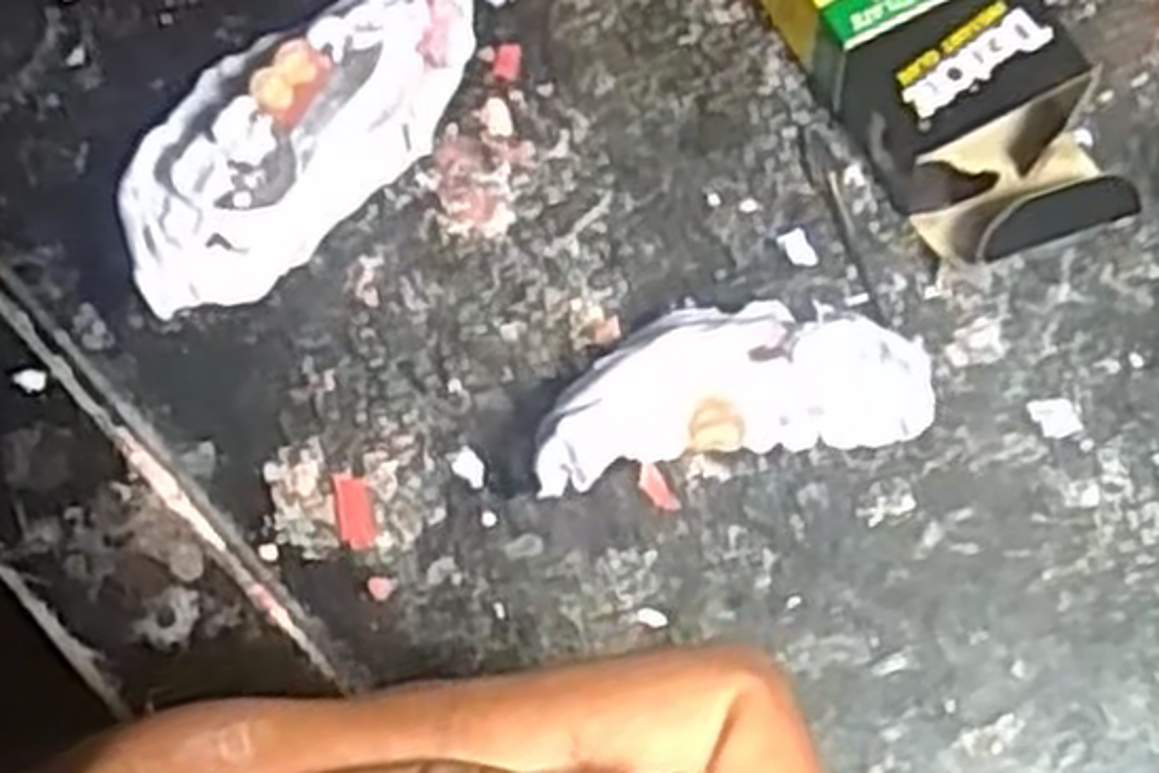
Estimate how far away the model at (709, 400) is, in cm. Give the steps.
Edge pixels: (537, 428), (932, 367)
True span ≈ 7.3 cm
Span in the image = √((932 - 537)² + (428 - 367)²) = 400 px
Focal length ≈ 1590 px
Distance from the camera = focal length × true span / span in the image = 1590 × 7.3 / 400 = 29.0 cm
